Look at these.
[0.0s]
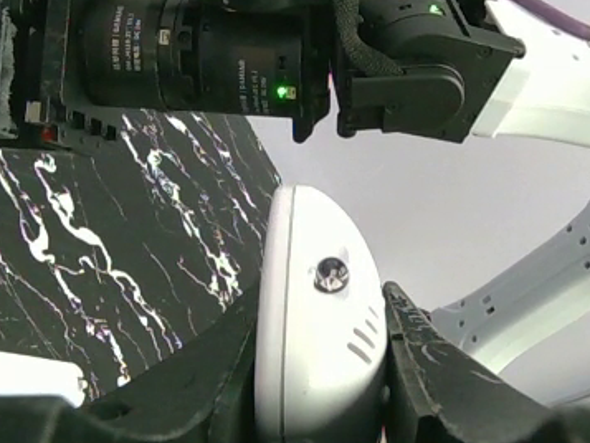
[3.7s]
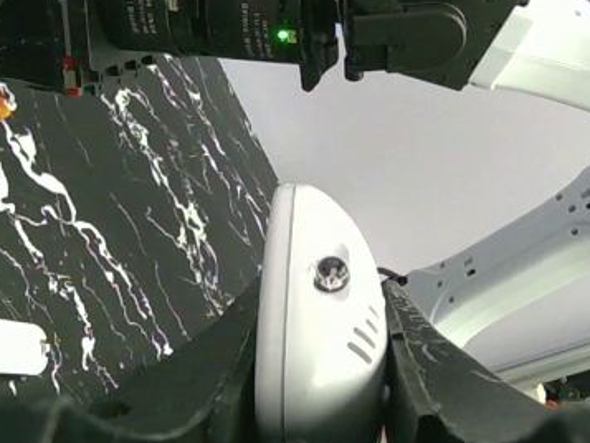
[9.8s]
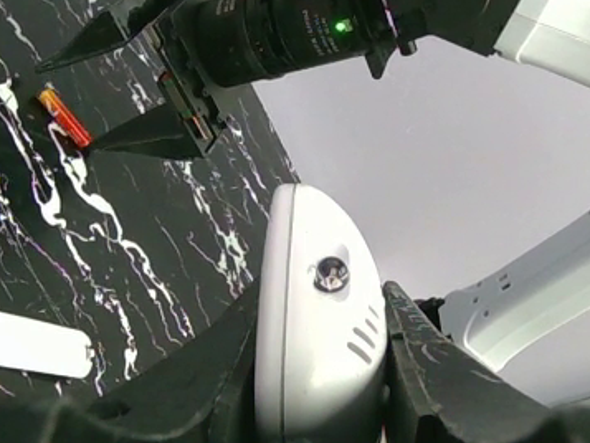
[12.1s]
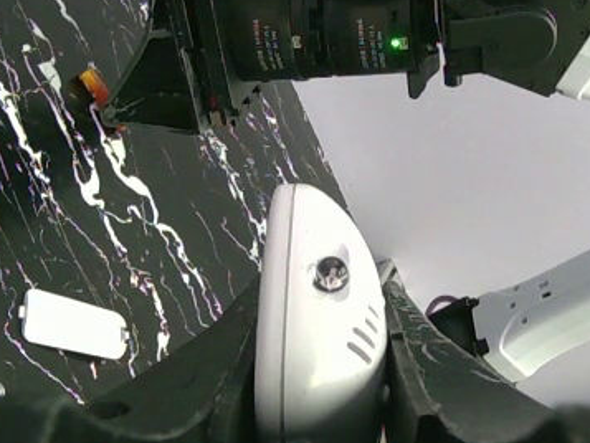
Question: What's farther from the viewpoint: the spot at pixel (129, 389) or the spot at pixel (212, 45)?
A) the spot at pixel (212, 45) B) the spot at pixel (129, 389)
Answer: A

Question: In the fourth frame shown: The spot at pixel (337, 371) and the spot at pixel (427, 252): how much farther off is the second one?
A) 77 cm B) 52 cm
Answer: A

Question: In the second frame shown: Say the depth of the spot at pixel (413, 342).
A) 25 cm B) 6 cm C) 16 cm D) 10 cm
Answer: D

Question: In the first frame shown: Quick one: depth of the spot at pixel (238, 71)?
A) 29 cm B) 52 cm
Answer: A

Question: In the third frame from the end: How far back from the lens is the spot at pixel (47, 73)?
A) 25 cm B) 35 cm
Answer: B

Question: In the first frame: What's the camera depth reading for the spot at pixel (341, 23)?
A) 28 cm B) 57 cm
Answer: A

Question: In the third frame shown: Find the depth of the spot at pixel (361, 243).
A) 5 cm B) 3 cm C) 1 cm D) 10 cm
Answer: D

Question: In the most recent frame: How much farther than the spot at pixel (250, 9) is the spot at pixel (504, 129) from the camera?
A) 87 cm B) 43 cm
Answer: B

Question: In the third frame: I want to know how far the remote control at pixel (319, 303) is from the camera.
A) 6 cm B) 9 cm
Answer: B

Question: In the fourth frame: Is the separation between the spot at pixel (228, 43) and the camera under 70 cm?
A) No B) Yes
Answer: B

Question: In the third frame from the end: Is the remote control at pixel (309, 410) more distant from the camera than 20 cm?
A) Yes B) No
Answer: B

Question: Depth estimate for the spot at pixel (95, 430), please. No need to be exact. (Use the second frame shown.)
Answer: 4 cm.

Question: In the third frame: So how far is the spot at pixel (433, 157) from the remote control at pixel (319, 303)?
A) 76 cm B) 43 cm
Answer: A

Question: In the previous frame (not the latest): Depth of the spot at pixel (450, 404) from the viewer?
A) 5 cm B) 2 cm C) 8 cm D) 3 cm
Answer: C

